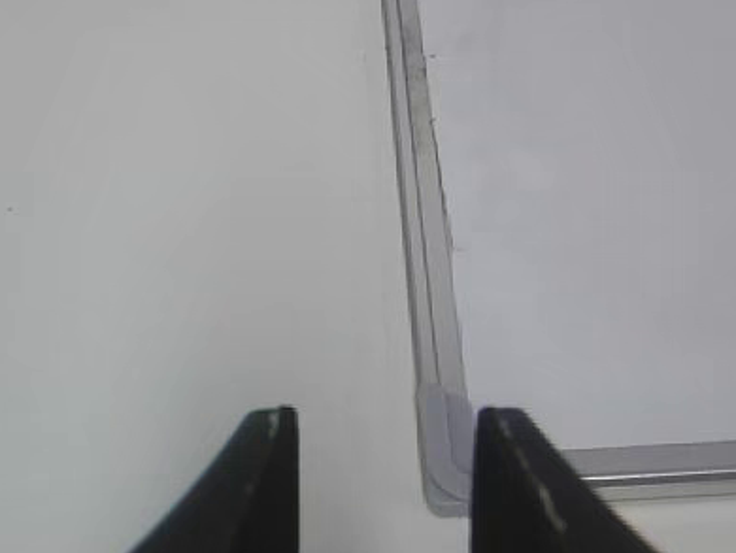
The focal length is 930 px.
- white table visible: Yes
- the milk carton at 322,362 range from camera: No milk carton visible
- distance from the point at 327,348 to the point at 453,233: 7.9 cm
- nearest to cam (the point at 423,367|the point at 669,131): The point at 423,367
